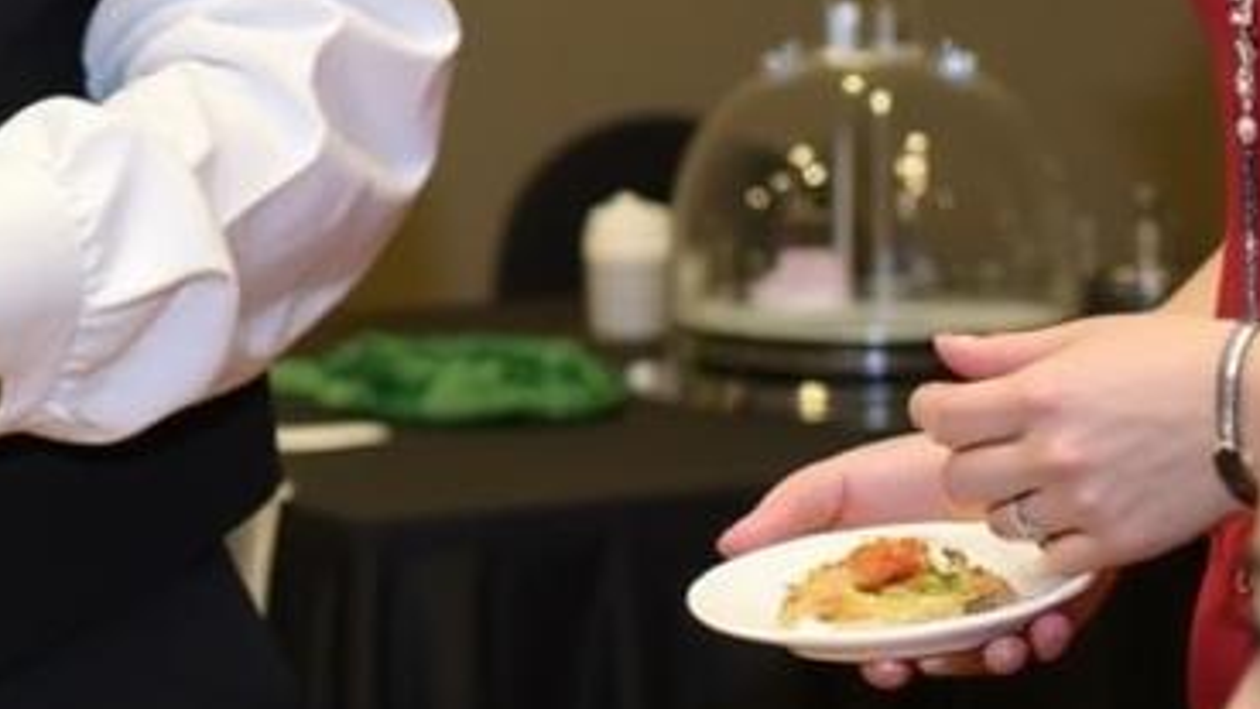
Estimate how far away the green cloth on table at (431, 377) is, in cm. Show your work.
Opposite edges: (276, 379), (626, 377)
True size: about 31.4 cm
Size in pixels = sqrt((626 - 276)^2 + (379 - 377)^2) = 350 px
Focal length: about 4830 px
Depth = focal length * true size / size in pixels = 4830 * 31.4 / 350 = 433.3 cm
